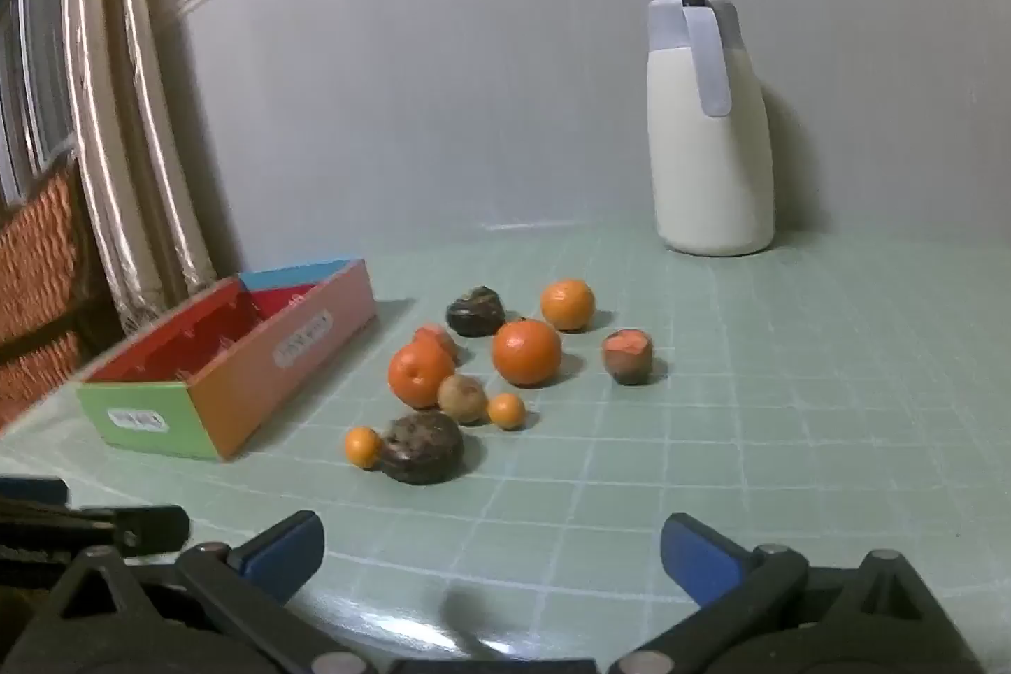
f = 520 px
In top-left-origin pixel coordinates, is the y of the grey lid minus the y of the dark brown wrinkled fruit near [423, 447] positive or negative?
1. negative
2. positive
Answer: 1. negative
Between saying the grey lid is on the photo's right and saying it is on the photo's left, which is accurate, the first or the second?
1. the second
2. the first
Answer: 2. the first
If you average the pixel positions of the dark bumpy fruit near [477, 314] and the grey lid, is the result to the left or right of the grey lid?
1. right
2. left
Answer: 2. left
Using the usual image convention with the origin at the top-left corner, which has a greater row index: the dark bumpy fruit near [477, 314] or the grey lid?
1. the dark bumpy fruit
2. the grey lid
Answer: 1. the dark bumpy fruit
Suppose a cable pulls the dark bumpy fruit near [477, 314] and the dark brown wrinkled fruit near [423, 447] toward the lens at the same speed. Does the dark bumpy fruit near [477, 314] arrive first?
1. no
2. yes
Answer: 1. no
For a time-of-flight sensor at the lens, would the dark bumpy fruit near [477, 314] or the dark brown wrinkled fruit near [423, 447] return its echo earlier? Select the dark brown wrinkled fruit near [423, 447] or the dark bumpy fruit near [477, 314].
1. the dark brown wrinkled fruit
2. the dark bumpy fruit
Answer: 1. the dark brown wrinkled fruit
